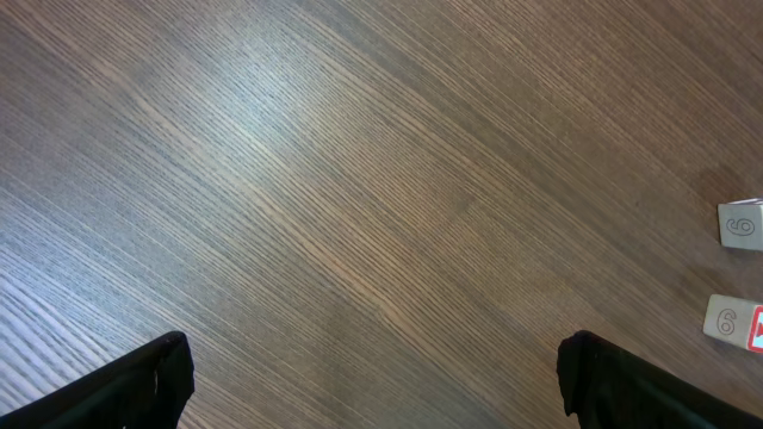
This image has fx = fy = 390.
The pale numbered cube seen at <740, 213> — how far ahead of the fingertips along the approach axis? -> approx. 159 millimeters
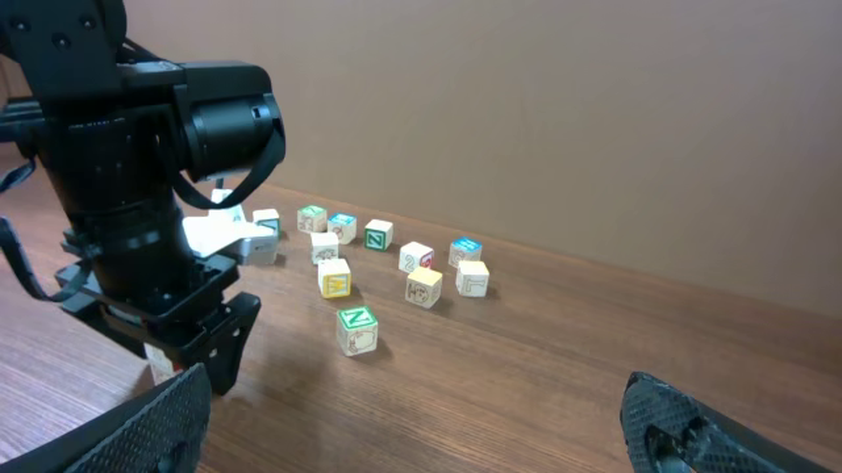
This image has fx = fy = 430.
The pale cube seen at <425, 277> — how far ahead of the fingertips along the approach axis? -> approx. 327 millimeters
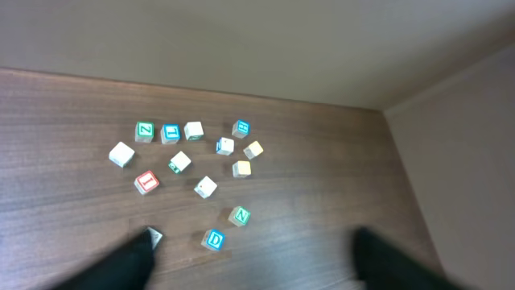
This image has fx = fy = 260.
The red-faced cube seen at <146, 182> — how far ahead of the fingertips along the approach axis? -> approx. 321 millimeters
